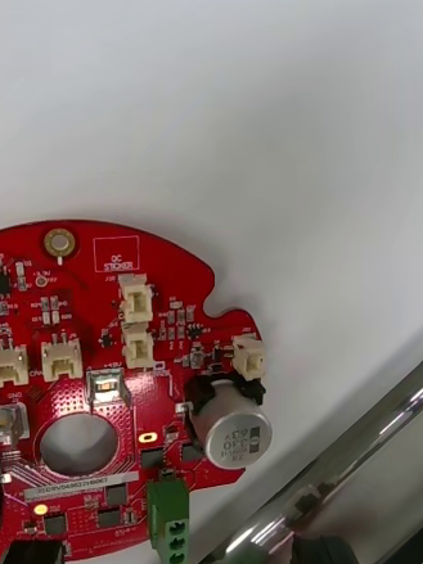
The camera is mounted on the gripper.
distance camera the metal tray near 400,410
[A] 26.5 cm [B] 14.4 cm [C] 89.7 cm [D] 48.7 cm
B
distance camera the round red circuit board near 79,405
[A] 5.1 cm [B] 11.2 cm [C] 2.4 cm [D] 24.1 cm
B
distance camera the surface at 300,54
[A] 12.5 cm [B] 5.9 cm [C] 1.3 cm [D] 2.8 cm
A
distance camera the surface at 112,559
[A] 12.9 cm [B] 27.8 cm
A
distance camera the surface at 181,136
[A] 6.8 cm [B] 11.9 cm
B
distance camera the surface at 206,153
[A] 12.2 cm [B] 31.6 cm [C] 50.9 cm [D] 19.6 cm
A
